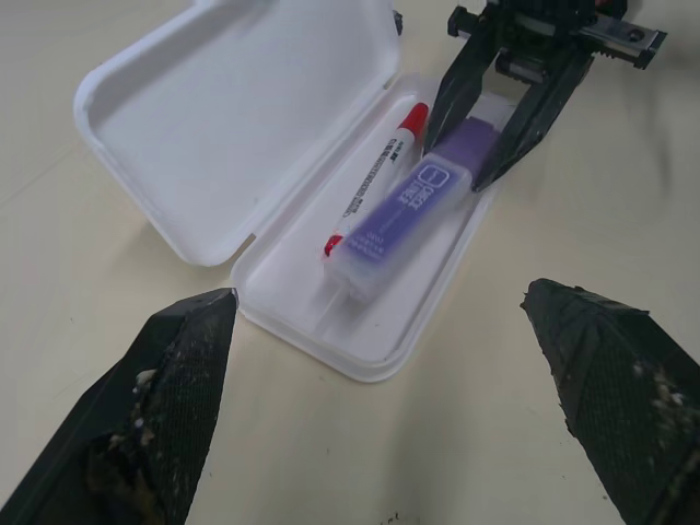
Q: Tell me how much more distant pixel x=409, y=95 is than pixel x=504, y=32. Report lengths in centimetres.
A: Close to 7.6 centimetres.
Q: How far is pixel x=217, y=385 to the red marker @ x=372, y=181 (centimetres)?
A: I get 16.6 centimetres.
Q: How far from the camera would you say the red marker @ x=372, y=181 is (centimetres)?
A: Roughly 23.2 centimetres from the viewpoint.
